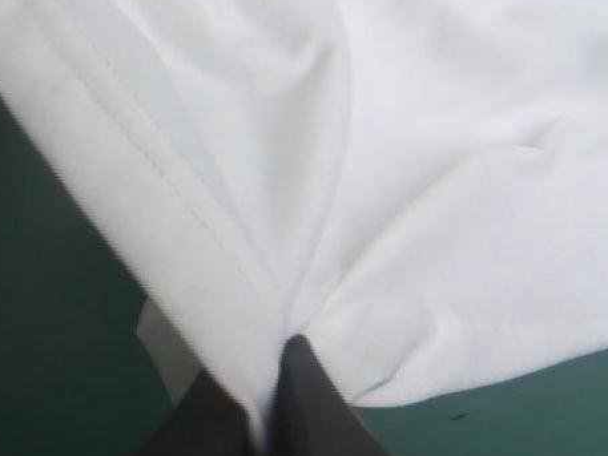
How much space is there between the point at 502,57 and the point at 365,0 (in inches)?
2.08

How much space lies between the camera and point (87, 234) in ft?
0.75

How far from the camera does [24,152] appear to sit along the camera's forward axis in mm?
221

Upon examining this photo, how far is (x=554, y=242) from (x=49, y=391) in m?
0.19

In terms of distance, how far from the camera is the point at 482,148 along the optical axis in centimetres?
24.2

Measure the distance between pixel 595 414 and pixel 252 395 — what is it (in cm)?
23.5

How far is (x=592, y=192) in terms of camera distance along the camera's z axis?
0.837 ft

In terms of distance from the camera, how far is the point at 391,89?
0.757 ft

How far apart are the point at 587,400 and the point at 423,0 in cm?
17.8

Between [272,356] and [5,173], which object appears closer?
[272,356]

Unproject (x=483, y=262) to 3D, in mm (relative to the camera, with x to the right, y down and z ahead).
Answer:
(65, 12, 246)

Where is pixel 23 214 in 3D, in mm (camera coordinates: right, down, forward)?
(-97, -5, 222)

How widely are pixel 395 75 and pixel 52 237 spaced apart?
0.13m

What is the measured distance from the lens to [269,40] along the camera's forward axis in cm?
21.7

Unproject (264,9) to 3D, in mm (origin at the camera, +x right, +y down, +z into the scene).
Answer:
(-13, -72, 216)

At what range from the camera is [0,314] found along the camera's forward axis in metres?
0.22

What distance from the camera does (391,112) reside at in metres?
0.23

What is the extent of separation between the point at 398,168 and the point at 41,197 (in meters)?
0.12

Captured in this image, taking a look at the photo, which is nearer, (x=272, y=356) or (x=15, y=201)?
(x=272, y=356)

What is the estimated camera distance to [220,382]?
0.320 ft

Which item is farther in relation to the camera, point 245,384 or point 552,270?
point 552,270
